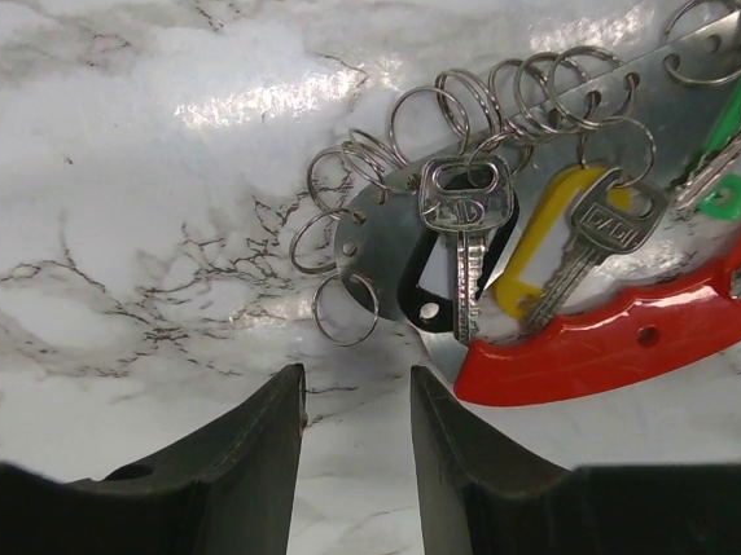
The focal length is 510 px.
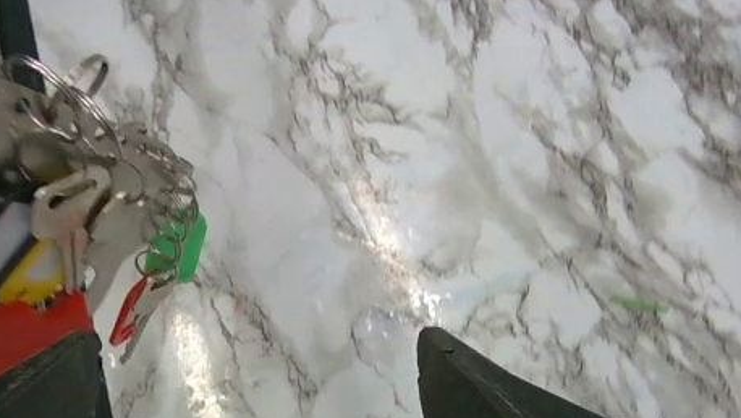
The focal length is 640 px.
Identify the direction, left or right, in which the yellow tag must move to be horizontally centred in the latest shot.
right
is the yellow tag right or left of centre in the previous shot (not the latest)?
right
